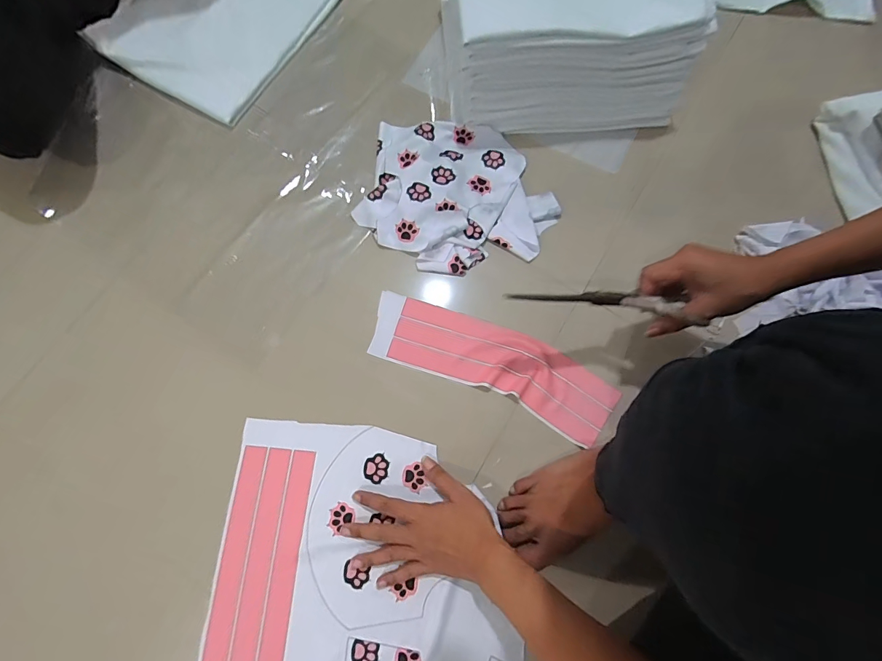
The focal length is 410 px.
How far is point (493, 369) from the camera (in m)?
0.593
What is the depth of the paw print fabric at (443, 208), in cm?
65.6
